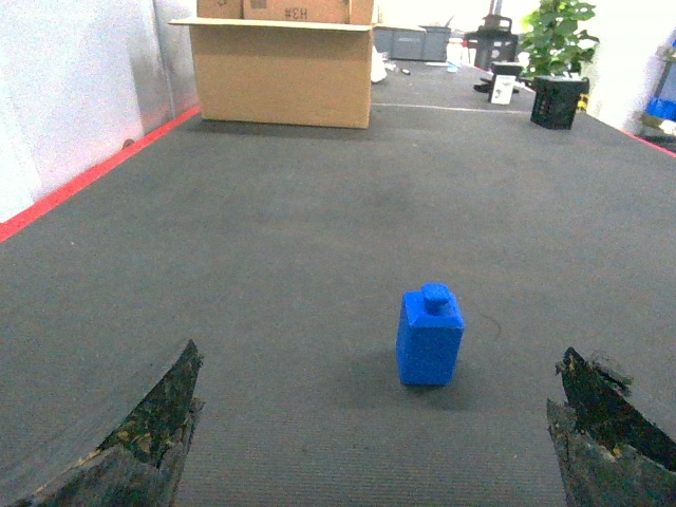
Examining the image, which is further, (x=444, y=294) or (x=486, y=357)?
(x=486, y=357)

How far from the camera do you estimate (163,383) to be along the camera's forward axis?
82mm

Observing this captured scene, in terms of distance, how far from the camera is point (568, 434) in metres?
0.092

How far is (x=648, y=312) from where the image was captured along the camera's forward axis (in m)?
0.484

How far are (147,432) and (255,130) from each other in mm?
1105

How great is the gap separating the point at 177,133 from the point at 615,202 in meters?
0.971

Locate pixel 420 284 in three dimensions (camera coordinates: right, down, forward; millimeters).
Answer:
(87, 24, 514)

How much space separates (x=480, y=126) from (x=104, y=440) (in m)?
1.332

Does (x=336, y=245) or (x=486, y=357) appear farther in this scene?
(x=336, y=245)

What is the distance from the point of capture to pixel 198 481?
298 millimetres

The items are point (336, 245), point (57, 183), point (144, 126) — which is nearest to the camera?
point (336, 245)

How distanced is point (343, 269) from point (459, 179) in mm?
425

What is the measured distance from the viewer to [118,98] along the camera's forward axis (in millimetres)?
922

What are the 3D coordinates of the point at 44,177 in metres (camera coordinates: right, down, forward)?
(-0.510, -0.146, 0.713)

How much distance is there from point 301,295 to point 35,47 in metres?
0.620

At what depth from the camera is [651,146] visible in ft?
3.720

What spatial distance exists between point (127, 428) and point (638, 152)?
51.41 inches

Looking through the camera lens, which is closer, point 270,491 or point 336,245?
point 270,491

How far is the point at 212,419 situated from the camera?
0.341 m

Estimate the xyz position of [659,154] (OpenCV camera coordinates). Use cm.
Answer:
(78.2, -27.6, 106.5)

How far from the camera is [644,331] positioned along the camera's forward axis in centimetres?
45.5

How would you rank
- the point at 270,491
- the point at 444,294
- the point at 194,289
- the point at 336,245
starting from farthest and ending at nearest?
the point at 336,245, the point at 194,289, the point at 444,294, the point at 270,491

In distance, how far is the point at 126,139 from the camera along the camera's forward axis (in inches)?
37.68
